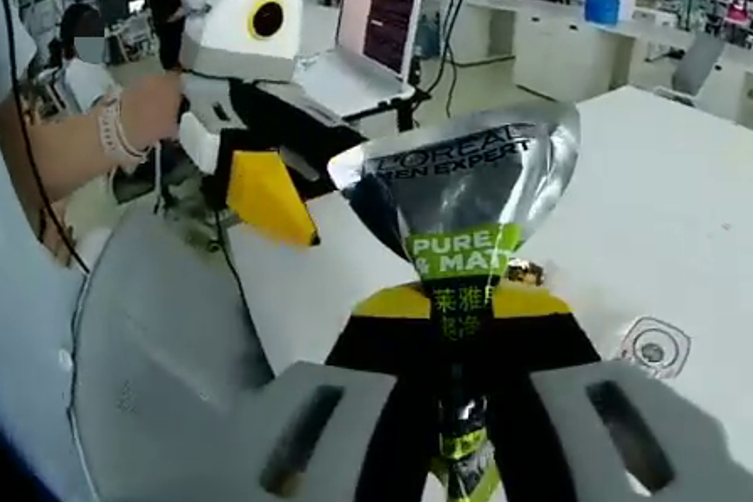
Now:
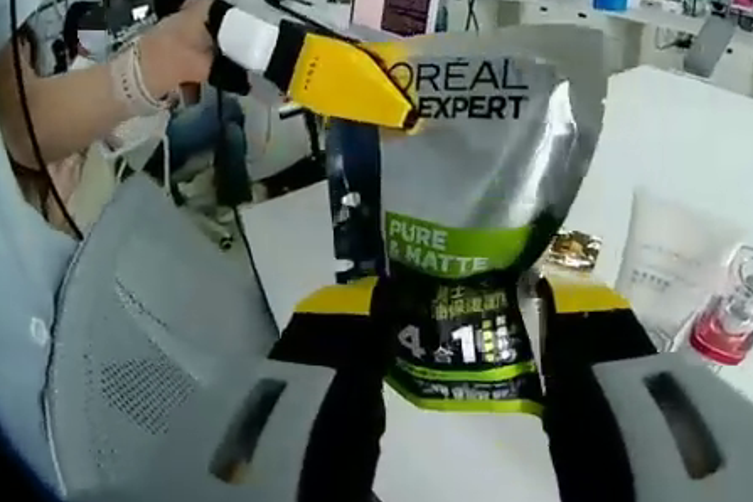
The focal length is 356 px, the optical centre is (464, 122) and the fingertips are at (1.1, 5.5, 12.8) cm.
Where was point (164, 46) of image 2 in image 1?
[142, 108]
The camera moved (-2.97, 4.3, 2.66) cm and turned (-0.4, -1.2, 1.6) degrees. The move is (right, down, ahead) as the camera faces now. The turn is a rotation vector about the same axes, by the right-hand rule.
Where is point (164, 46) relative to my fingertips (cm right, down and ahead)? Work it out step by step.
Same point in image 1: (142, 108)
Lens distortion: too large to triangulate
Depth by eye ≈ 17.0 cm
Right of the camera ≈ -20.1 cm
Down from the camera ≈ -5.1 cm
From the fingertips = (right, down, depth) - fingertips = (-20.1, -5.1, 17.0) - (1.1, 5.5, 12.8) = (-21.2, -10.6, 4.2) cm
Would the fingertips close on that exact spot? no
